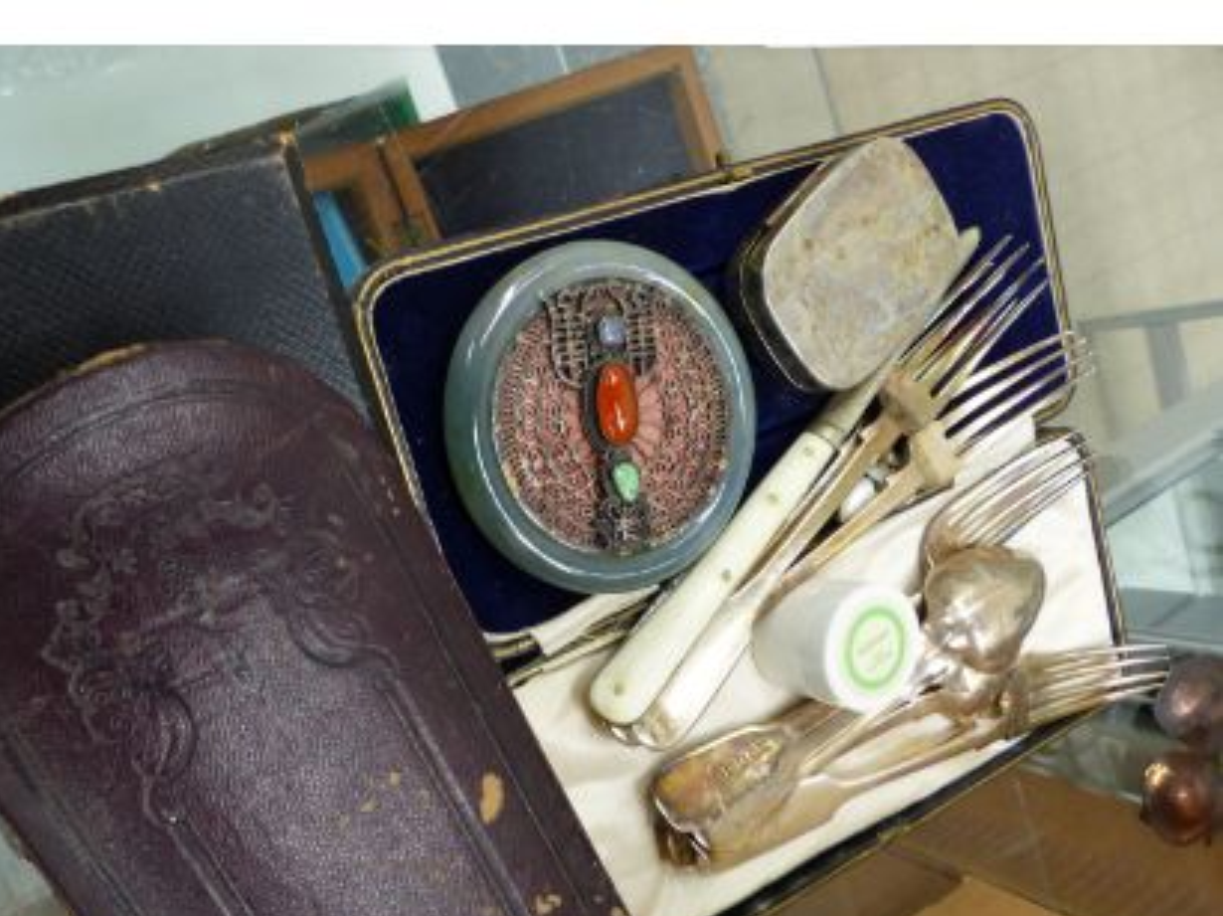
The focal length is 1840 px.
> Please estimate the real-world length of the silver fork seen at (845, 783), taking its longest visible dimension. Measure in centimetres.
18.1
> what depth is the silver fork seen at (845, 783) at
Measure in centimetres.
59.5
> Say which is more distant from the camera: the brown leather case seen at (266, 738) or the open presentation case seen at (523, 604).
open presentation case
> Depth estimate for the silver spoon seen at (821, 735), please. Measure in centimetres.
57.5
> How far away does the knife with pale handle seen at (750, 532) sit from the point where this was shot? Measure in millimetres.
570
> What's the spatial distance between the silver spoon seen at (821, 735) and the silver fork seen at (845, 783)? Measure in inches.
1.1
